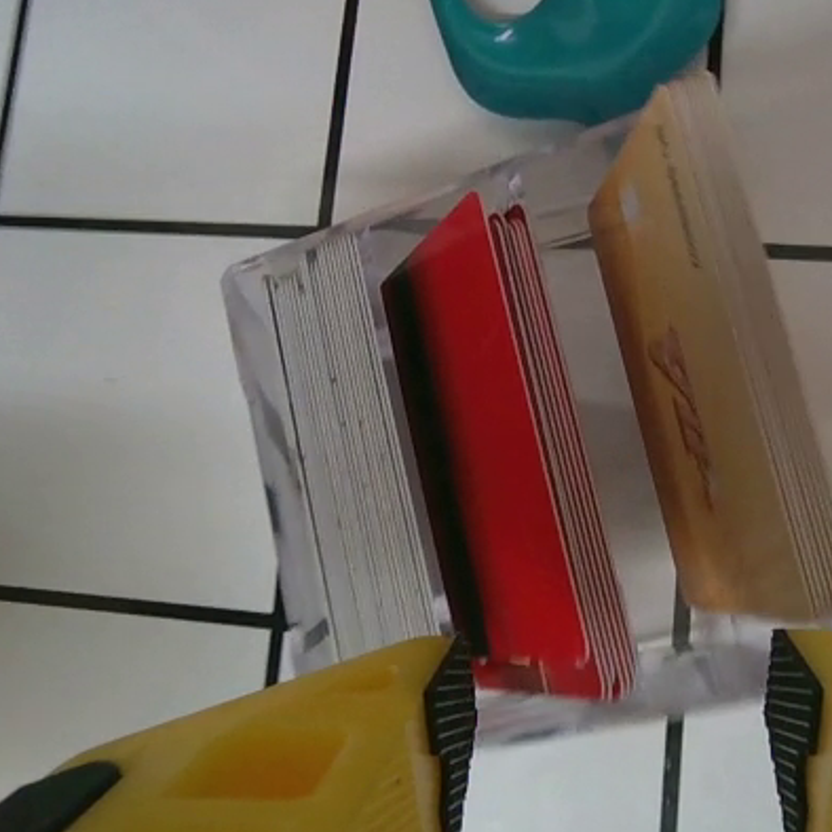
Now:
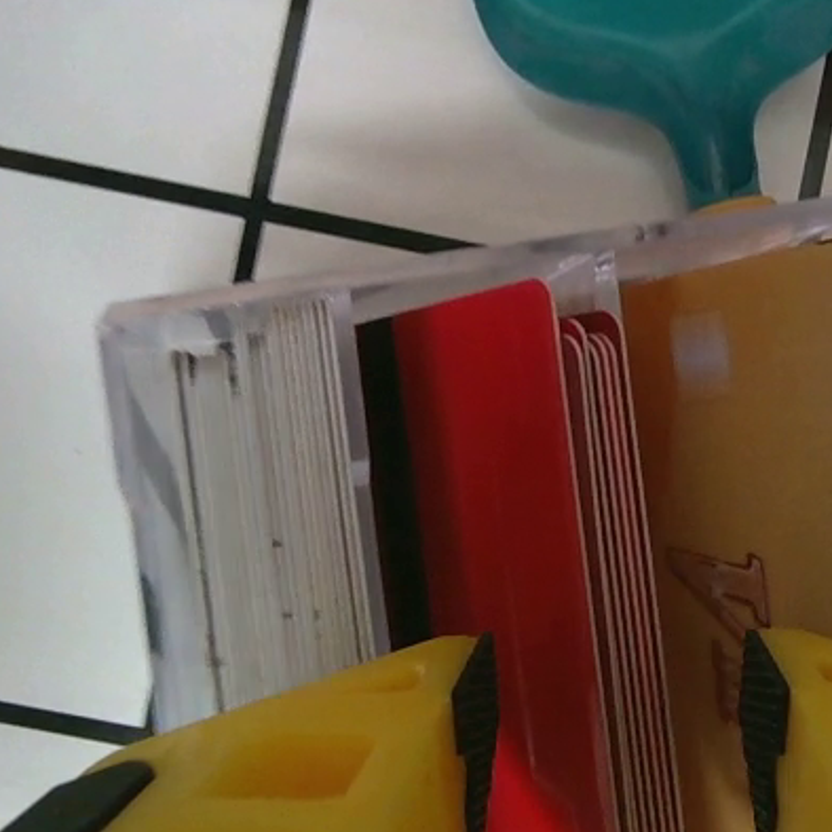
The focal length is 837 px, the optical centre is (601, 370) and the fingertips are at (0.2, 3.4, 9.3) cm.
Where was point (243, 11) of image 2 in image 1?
[295, 110]
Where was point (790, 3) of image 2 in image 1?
[669, 27]
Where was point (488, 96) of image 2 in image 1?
[470, 127]
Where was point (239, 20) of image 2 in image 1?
[292, 116]
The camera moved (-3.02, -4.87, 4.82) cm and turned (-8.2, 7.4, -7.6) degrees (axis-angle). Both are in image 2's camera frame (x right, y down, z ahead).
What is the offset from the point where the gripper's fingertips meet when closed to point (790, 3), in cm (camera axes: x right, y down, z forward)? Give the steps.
Same point in image 1: (669, 27)
Lens distortion: small
Corrected for the turn = (669, 27) rotated by (8.2, -7.4, 7.6) degrees = (618, -114)
Parallax in x = 618 − 790 = -172 px
Pixels from centre = 618 − 601 = 17 px
Depth = (focal length × move right − pixels from centre × move ahead) ÷ parallax = (837 × (-3.02) − 17 × 4.82) ÷ (-172) = (-2527.74 − 81.94) ÷ (-172) = -2609.68 ÷ (-172) = 15.2 cm
Right of the camera = (x − centre x) × depth ÷ focal length = (790 − 601) × 15.2 ÷ 837 = 3.4 cm
Down from the camera = (y − centre y) × depth ÷ focal length = (3 − 370) × 15.2 ÷ 837 = -6.7 cm
Offset = (right, down, depth) − fingertips = (3.4, -6.7, 15.2) − (0.2, 3.4, 9.3) = (3.2, -10.1, 5.9) cm
Would the fingertips close on that exact spot? no
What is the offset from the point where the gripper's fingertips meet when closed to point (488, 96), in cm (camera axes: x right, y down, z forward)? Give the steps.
Same point in image 1: (470, 127)
Lens distortion: small
Corrected for the turn = (470, 127) rotated by (8.2, -7.4, 7.6) degrees = (391, -43)
Parallax in y = -43 − 96 = -139 px
Pixels from centre = -43 − 370 = -413 px
Depth = (focal length × move down − pixels from centre × move ahead) ÷ parallax = (837 × (-4.87) − (-413) × 4.82) ÷ (-139) = (-4076.19 − (-1990.66)) ÷ (-139) = -2085.53 ÷ (-139) = 15.0 cm
Right of the camera = (x − centre x) × depth ÷ focal length = (488 − 601) × 15.0 ÷ 837 = -2.0 cm
Down from the camera = (y − centre y) × depth ÷ focal length = (96 − 370) × 15.0 ÷ 837 = -4.9 cm
Offset = (right, down, depth) − fingertips = (-2.0, -4.9, 15.0) − (0.2, 3.4, 9.3) = (-2.2, -8.3, 5.7) cm
Would the fingertips close on that exact spot? no
